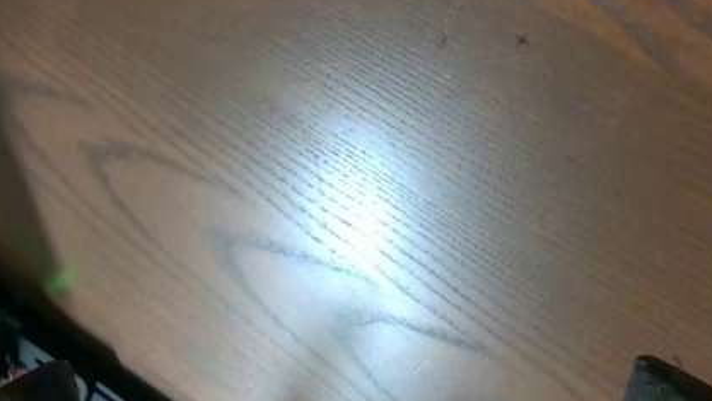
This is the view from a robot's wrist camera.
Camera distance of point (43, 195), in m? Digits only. 0.416
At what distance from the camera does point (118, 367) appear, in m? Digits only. 0.454
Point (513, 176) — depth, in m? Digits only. 0.292
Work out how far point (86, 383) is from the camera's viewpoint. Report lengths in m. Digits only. 0.441
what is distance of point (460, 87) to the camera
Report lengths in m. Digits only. 0.285
